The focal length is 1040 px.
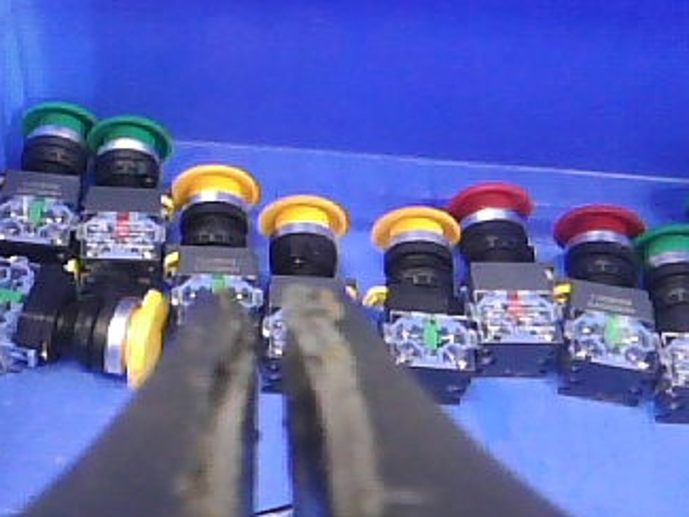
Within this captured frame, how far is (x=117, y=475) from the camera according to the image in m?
0.08

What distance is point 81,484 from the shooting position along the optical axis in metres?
0.08

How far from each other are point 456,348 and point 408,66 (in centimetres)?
12.8

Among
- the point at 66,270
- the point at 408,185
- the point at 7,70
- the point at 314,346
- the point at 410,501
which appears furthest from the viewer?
the point at 408,185

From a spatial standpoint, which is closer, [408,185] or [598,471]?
[598,471]

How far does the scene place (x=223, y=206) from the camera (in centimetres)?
43.7

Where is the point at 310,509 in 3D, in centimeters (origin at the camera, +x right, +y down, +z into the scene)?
(-0.3, 2.3, 9.9)

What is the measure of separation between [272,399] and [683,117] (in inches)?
9.06

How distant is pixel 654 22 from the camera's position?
447 millimetres

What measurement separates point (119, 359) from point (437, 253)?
5.40 inches

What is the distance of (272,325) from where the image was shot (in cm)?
41.8

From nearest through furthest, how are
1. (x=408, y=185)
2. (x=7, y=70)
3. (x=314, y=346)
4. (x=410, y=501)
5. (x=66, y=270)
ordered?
(x=410, y=501) < (x=314, y=346) < (x=66, y=270) < (x=7, y=70) < (x=408, y=185)

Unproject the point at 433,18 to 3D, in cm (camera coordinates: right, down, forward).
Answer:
(3.9, -10.3, 44.1)

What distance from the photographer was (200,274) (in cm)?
41.9

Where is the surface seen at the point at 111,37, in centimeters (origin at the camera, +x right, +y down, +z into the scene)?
(-10.3, -9.7, 44.4)

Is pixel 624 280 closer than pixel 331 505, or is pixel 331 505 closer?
pixel 331 505

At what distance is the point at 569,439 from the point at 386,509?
36.8 centimetres

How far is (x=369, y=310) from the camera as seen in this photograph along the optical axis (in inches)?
16.89

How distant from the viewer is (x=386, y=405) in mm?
95

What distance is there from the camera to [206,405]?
0.315ft

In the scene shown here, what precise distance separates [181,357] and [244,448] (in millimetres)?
13

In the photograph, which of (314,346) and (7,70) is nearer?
(314,346)

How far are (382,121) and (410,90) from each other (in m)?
0.02
